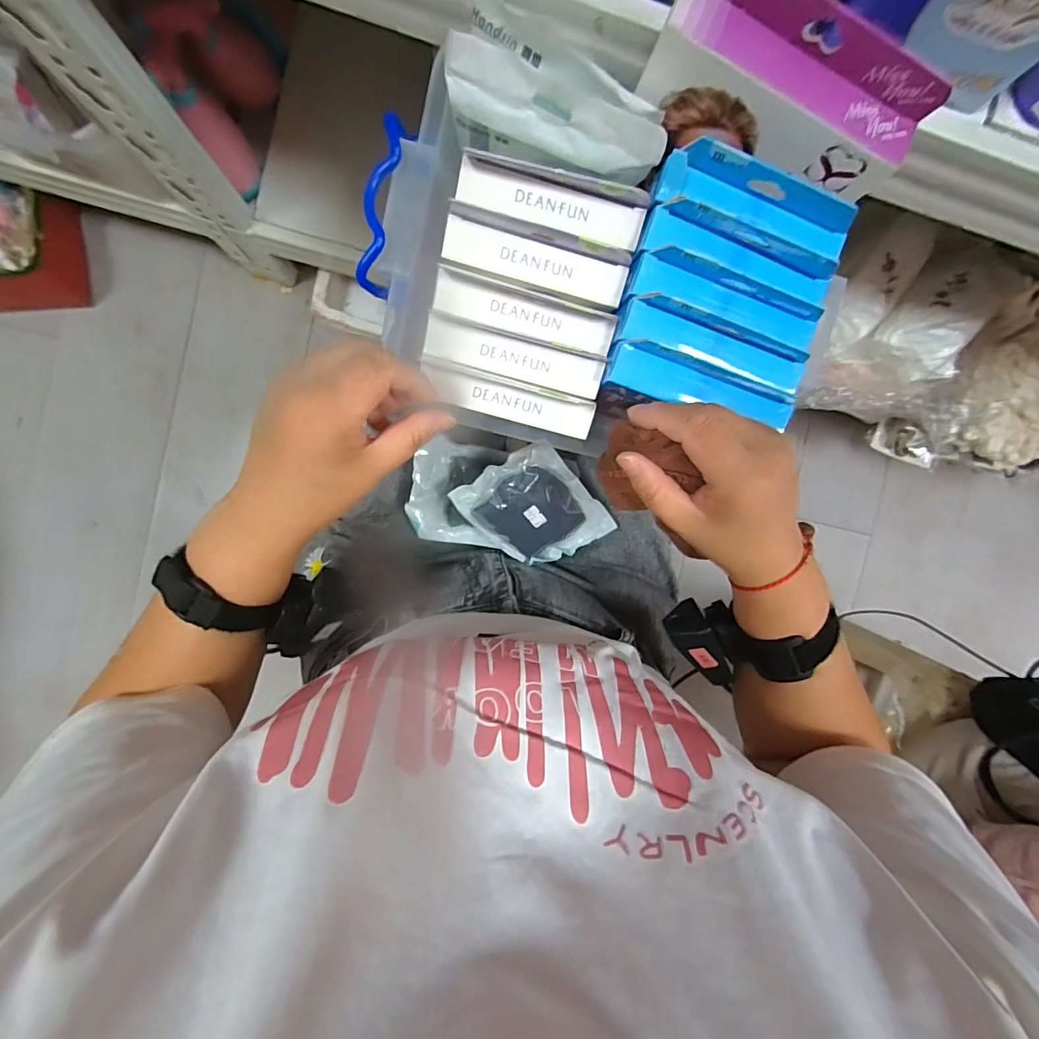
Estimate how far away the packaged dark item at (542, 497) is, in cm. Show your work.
Edges: (490, 466), (570, 556)
True span ≈ 10.9 cm
Apparent span = √((570 − 490)² + (556 − 466)²) = 120 px
Focal length ≈ 460 px
Depth = focal length × true span ÷ apparent span = 460 × 10.9 ÷ 120 = 41.8 cm
